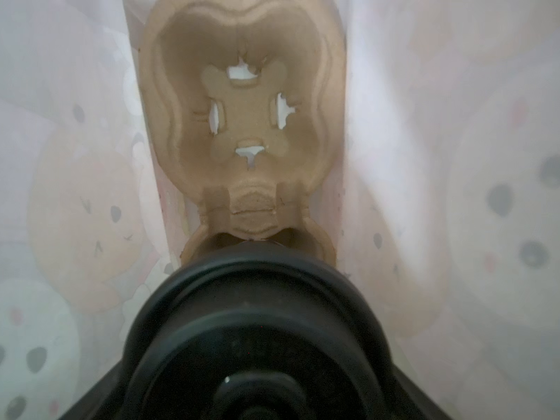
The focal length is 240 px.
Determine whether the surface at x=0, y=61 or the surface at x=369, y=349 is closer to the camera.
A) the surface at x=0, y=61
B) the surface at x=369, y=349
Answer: B
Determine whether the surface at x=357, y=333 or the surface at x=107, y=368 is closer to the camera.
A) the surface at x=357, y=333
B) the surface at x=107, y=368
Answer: A
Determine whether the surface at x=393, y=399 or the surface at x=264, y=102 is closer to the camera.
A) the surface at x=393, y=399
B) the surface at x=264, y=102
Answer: A
